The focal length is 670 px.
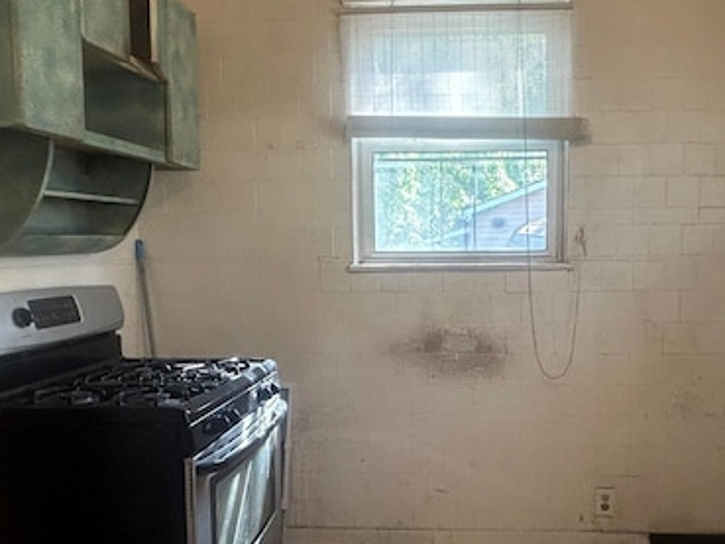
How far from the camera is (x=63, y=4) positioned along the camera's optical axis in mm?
1949

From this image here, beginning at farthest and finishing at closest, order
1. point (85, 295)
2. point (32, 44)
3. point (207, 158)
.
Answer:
point (207, 158)
point (85, 295)
point (32, 44)

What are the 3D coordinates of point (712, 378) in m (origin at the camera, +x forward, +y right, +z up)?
(2.62, 1.44, -0.44)

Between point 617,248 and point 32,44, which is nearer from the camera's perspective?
point 32,44

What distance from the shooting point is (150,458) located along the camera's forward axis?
1748mm

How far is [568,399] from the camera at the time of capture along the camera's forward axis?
2.71 m

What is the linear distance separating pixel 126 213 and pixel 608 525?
233cm

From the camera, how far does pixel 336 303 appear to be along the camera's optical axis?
284 cm

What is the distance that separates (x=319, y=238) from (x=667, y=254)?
4.69 feet

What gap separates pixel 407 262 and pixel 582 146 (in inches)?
33.5

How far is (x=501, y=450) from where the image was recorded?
2765mm

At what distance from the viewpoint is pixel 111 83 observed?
2556 mm

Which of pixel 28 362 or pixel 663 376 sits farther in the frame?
pixel 663 376

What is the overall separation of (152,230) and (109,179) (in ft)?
1.18

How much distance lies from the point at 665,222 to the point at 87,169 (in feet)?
7.33

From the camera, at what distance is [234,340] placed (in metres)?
2.92

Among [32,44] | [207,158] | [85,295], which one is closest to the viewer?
[32,44]

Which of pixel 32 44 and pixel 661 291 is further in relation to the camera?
pixel 661 291

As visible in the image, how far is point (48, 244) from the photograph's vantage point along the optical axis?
2.27m

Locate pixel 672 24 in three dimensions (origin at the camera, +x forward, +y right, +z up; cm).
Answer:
(258, 123, 98)

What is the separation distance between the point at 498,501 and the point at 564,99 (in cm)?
169

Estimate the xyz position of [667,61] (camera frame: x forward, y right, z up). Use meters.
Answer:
(2.59, 1.21, 0.83)

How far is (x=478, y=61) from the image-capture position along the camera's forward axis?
8.82ft
